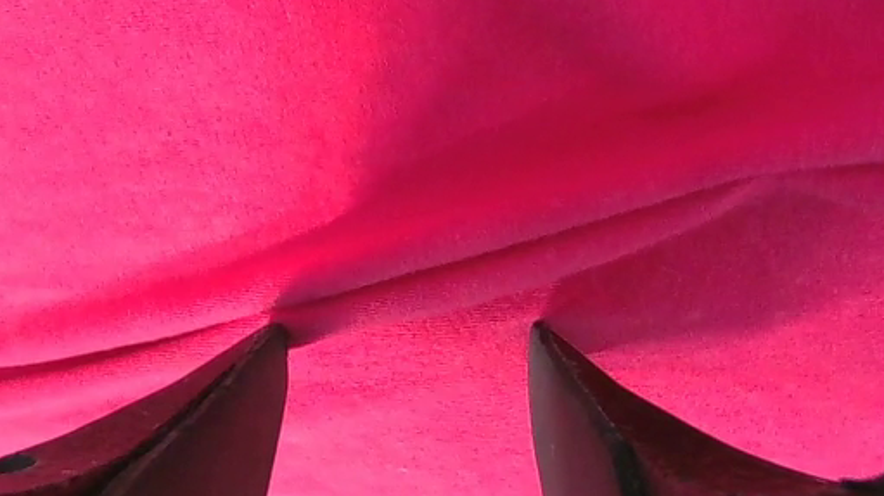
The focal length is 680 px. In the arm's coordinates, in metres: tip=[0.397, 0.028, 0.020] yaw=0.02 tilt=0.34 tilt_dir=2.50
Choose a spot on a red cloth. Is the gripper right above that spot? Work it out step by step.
Red cloth: at (405, 104)
Going straight down, the gripper lands at: (410, 329)
Offset right in the image ~ 0.000 m
Offset up in the image ~ 0.054 m
Image right, in the arm's axes = (cos(yaw), sin(yaw)) = (cos(0.02), sin(0.02)) = (1.000, 0.020)
Image up, in the arm's axes = (-sin(yaw), cos(yaw)) = (-0.020, 1.000)
Move = offset right * image right + offset up * image up = 0.000 * (1.000, 0.020) + 0.054 * (-0.020, 1.000) = (-0.001, 0.054) m
Goal = tip + move = (0.397, 0.028) + (-0.001, 0.054) = (0.396, 0.082) m
Length of the move = sqrt((-0.001)**2 + 0.054**2) = 0.054 m
Lined up (within 0.02 m)? 0.054 >= 0.02, so no
